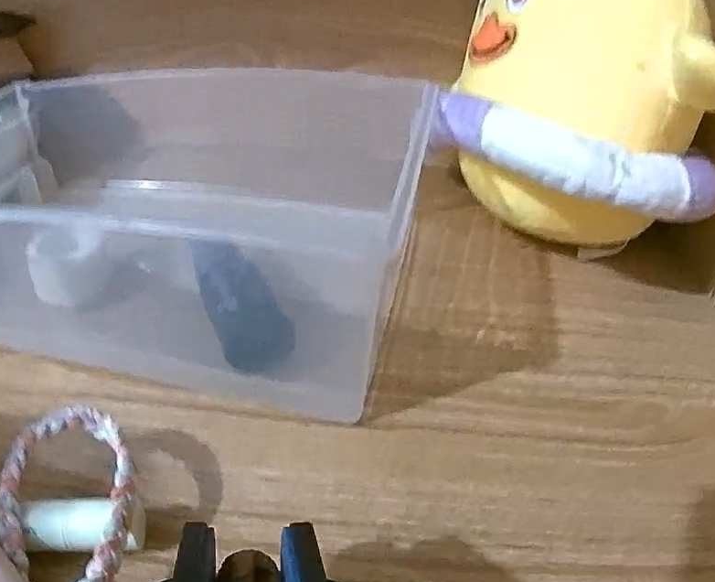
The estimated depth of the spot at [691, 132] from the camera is 217 mm.
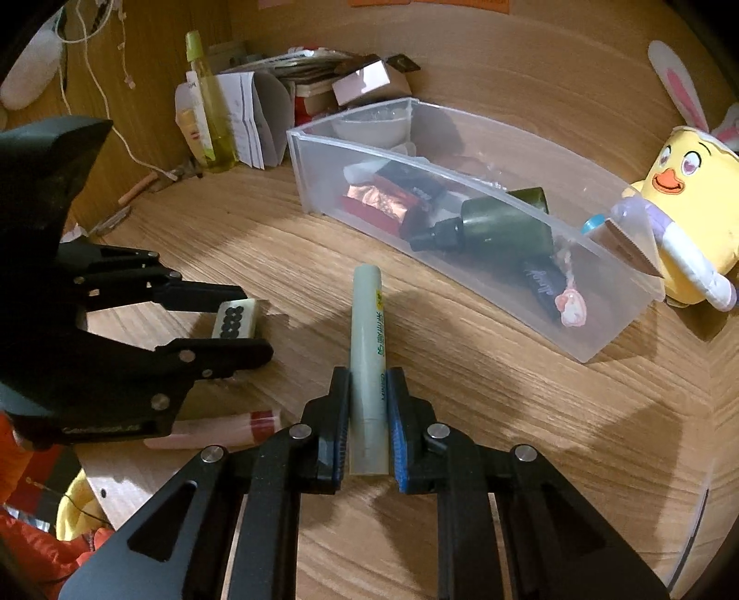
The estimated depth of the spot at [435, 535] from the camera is 92 mm.
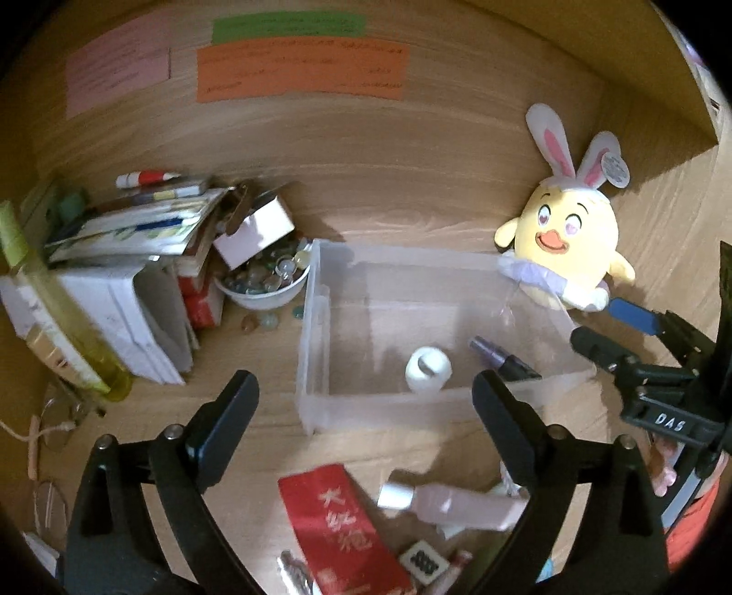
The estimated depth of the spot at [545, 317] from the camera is 270 mm.
